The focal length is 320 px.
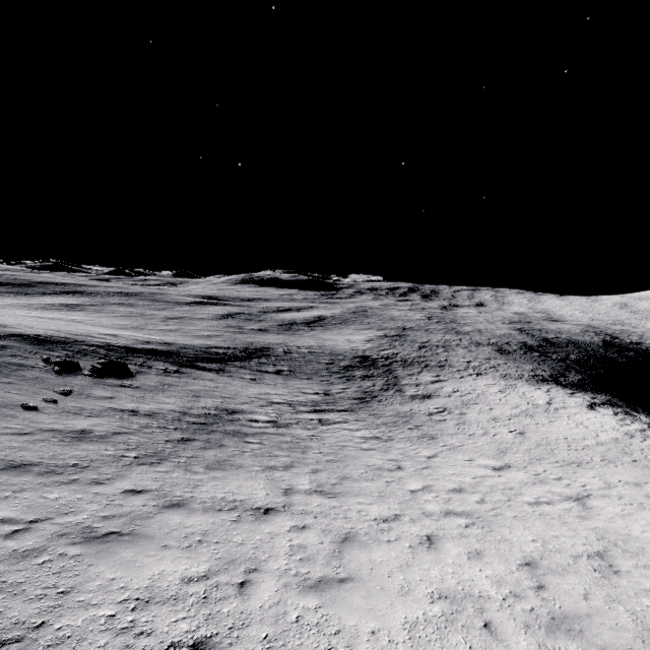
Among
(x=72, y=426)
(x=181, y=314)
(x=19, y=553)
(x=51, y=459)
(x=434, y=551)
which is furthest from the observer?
(x=181, y=314)

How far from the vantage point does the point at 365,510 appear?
9.24 metres

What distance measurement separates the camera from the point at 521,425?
22.0 meters

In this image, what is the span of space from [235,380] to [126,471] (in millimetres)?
17473

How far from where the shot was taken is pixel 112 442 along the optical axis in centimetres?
1098

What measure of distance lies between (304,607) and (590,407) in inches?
1193

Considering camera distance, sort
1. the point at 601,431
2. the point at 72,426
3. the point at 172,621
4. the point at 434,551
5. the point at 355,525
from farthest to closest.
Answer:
the point at 601,431
the point at 72,426
the point at 355,525
the point at 434,551
the point at 172,621

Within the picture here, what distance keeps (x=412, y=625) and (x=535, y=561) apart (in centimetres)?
421

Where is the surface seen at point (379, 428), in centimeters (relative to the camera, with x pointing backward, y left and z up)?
(-2031, -340, -644)

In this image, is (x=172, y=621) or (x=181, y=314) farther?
(x=181, y=314)

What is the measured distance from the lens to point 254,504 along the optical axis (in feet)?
28.2

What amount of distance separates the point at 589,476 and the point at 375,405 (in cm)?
1377

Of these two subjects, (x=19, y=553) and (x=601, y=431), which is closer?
(x=19, y=553)

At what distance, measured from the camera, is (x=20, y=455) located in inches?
342

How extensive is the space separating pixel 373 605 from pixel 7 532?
255 inches

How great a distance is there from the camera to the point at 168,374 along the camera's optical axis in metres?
23.5

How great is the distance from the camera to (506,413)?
24.6 meters

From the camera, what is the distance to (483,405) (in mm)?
26703

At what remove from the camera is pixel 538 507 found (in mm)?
10695

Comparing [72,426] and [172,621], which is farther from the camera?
[72,426]

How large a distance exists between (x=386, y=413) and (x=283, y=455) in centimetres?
1208

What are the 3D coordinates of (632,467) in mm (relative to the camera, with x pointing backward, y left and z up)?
(-14992, -14172, -6583)

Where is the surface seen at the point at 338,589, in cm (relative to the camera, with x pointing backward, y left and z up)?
(-579, -24, -471)
